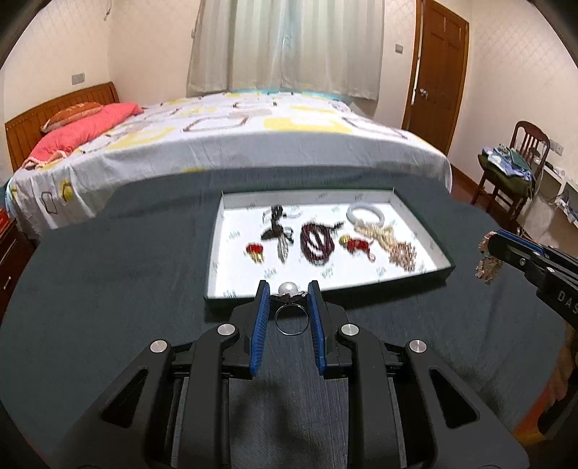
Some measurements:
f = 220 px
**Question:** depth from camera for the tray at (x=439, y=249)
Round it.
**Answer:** 28 cm.

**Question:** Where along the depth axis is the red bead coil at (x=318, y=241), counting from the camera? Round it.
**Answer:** 32 cm.

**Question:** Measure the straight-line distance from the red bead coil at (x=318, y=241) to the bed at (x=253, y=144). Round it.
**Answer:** 35 cm.

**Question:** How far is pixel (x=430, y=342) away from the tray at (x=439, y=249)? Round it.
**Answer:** 15 cm.

